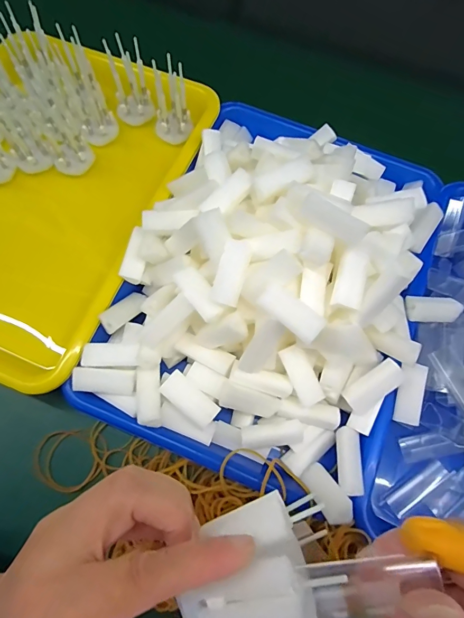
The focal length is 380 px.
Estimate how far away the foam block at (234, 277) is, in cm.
27.0
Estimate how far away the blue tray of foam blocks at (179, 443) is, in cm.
30.2
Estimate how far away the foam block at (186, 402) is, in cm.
28.4
